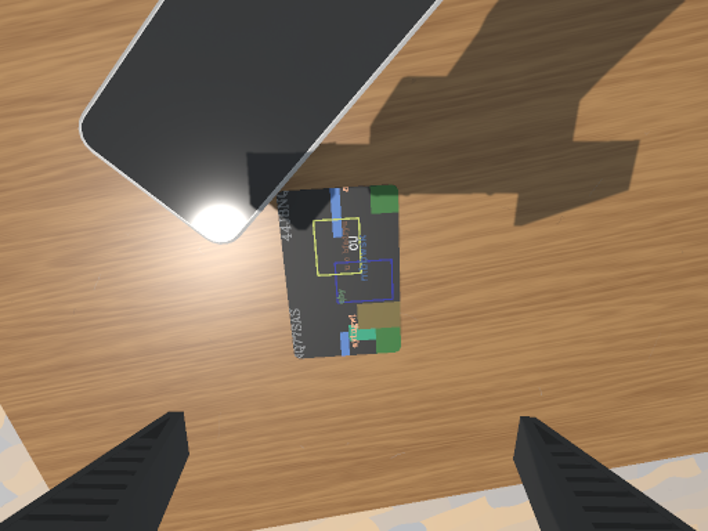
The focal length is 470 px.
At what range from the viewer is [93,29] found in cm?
18.0

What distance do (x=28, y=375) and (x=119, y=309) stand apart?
6.3cm

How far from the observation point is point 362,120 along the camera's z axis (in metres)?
0.20

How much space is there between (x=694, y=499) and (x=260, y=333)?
0.28 meters

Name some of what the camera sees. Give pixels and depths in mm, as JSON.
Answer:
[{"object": "phone", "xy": [238, 97], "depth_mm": 184}, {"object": "card", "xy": [342, 270], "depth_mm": 221}]

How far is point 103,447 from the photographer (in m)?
0.25

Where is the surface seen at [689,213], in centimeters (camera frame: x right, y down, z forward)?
(15.6, -2.4, 21.8)

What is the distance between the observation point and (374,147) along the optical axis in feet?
0.66

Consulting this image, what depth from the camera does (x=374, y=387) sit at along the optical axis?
0.25 meters

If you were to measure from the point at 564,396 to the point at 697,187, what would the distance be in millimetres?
121

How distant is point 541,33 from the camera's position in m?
0.19

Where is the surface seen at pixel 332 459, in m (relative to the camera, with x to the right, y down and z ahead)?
(-0.012, 0.109, 0.264)

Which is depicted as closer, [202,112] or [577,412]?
[202,112]

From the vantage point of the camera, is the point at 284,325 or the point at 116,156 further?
the point at 284,325

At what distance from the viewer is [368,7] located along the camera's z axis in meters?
0.17

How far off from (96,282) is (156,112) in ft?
0.29

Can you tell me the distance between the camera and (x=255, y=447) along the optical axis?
0.847 feet

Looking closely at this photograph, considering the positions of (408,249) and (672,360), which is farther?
(672,360)
